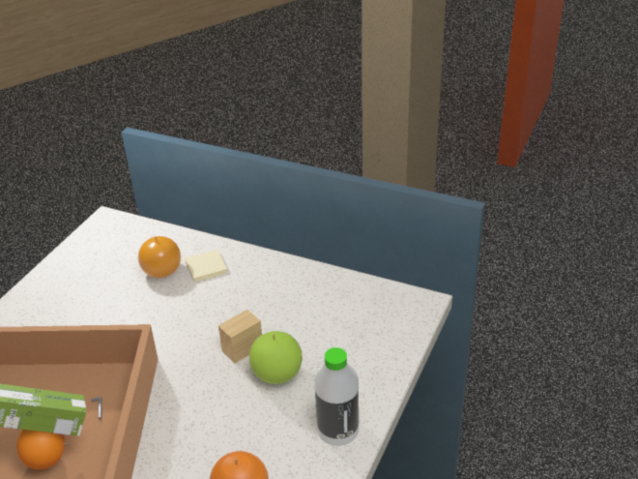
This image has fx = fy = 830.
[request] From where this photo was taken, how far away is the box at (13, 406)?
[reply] 3.5 ft.
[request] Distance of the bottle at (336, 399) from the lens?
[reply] 3.6 ft.
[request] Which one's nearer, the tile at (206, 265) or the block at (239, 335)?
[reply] The block.
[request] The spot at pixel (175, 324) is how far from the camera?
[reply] 4.5 ft.
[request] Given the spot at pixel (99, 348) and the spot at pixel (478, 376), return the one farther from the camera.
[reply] The spot at pixel (478, 376).
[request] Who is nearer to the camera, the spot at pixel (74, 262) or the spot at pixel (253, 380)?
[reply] The spot at pixel (253, 380).
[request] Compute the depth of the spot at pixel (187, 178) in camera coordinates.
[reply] 5.5 ft.
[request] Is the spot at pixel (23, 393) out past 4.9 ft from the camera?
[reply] No.
